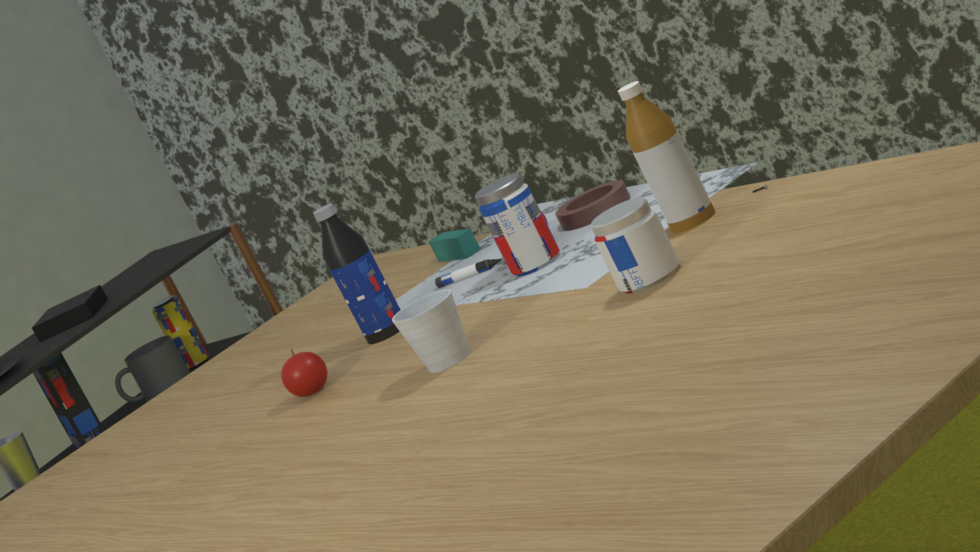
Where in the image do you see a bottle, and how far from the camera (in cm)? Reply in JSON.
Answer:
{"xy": [664, 162], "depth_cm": 296.0}

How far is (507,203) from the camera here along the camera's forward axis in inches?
123.38

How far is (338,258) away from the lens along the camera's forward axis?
318.1 centimetres

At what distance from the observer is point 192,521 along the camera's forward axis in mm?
2809

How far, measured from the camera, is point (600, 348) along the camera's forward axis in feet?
8.763

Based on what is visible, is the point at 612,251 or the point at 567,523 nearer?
the point at 567,523

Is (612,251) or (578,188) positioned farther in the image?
(578,188)

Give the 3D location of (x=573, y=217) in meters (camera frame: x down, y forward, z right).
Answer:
(-0.084, 3.275, 0.120)

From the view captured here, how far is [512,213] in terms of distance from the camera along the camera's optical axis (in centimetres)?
313.7

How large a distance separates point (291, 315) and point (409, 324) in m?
0.797

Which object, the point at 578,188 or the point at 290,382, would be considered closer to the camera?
the point at 290,382

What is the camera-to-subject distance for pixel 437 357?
2904mm

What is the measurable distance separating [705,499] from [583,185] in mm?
4134

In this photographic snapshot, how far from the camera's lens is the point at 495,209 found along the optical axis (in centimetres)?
313.8

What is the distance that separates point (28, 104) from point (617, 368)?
4.459 meters

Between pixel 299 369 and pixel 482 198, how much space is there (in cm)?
34.4

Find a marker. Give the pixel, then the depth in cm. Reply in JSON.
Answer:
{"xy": [465, 272], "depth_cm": 331.1}

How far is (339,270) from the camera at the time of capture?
3188 millimetres

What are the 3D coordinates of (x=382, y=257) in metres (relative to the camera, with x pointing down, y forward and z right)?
(-0.030, 3.742, -0.176)
